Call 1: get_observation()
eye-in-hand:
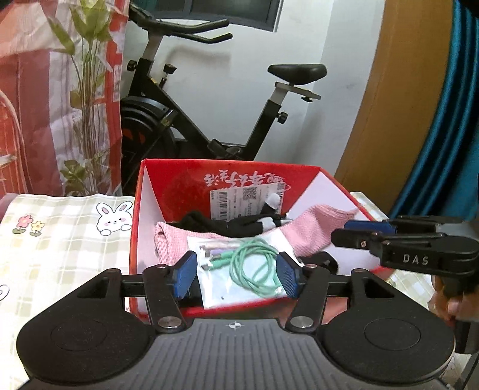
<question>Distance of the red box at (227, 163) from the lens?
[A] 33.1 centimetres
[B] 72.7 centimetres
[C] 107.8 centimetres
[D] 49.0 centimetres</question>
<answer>A</answer>
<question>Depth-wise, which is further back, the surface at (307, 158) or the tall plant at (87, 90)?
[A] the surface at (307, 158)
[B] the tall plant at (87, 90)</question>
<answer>A</answer>
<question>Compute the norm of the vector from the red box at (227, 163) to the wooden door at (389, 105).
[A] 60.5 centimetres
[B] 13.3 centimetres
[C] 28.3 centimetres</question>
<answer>A</answer>
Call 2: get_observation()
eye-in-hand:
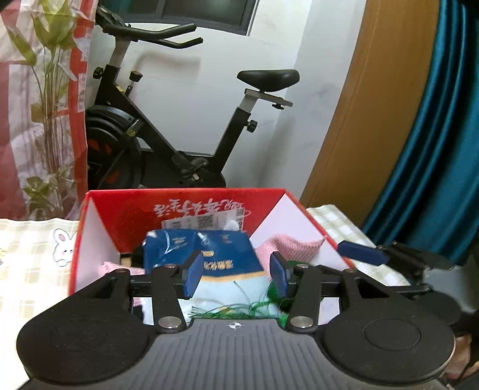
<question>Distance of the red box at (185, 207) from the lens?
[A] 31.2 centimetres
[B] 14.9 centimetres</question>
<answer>A</answer>
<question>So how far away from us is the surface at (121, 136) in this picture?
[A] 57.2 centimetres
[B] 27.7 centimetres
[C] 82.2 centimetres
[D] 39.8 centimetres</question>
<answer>C</answer>
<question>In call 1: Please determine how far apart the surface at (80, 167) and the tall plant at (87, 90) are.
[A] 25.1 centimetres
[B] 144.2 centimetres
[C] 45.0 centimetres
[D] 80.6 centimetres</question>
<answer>A</answer>
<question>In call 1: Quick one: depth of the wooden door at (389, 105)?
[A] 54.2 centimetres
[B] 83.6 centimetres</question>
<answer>A</answer>
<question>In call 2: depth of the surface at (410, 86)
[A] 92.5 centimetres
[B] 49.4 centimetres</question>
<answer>B</answer>
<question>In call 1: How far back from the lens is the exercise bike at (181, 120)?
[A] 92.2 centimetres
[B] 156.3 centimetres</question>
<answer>A</answer>
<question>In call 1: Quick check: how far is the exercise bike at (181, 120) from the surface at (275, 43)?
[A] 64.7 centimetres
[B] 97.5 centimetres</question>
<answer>A</answer>
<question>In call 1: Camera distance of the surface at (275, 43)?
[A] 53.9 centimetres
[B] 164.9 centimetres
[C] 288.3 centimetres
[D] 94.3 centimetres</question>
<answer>D</answer>
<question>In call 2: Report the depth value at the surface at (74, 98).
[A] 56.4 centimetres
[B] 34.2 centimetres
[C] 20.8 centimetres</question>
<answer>A</answer>
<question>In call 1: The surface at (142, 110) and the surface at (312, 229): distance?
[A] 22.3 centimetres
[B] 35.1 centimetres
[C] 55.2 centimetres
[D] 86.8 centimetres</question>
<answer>D</answer>
